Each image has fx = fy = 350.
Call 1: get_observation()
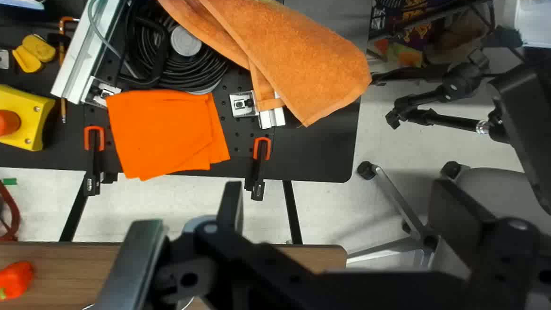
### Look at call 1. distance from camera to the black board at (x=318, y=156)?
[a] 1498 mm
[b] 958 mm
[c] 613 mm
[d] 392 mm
c

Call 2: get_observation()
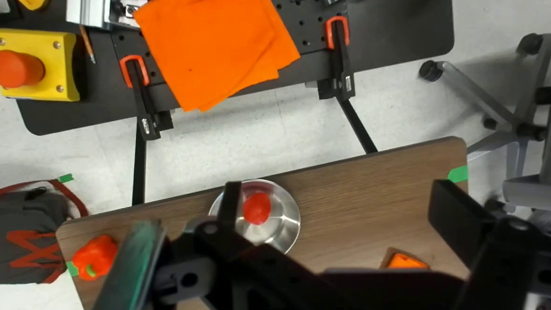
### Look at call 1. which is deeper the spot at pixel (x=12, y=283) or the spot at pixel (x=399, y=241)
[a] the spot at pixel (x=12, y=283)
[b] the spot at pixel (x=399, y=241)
b

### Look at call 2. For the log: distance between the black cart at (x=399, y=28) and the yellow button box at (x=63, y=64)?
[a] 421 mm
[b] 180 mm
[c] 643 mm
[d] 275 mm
a

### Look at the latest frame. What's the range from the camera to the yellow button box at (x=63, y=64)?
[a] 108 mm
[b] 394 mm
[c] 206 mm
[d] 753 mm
b

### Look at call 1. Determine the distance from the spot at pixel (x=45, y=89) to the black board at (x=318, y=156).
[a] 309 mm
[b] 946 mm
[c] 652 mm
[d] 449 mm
d

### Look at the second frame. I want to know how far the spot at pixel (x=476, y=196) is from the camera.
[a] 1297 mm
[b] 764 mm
a

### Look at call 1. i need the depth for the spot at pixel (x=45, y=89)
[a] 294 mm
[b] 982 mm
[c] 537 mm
c

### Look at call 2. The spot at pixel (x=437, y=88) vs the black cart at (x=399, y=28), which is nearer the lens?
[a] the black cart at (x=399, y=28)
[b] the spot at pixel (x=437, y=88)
a

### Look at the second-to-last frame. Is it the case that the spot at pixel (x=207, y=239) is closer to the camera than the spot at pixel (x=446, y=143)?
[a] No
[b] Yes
b

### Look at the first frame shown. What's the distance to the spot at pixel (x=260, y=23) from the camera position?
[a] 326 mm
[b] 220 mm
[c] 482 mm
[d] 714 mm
c

